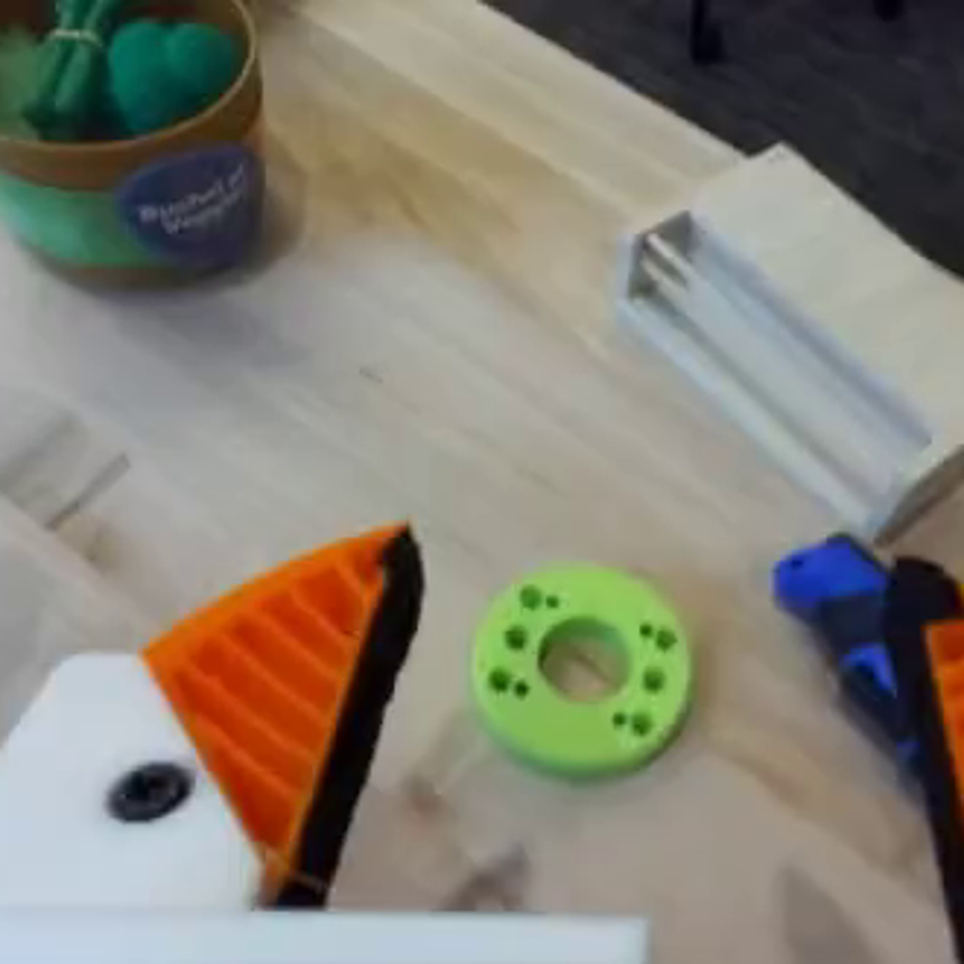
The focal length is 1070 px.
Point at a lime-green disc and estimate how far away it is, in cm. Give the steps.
Position in the image: (579, 609)
Edges: (474, 671), (690, 671)
Apparent size = 690 - 474 = 216 px
True size ≈ 8.5 cm
Distance = focal length * true size / apparent size = 1070 * 8.5 / 216 = 42.1 cm
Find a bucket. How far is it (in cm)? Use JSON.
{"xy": [132, 208], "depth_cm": 45.4}
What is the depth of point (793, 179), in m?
0.537
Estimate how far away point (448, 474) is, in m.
0.482
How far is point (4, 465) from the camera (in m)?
0.454
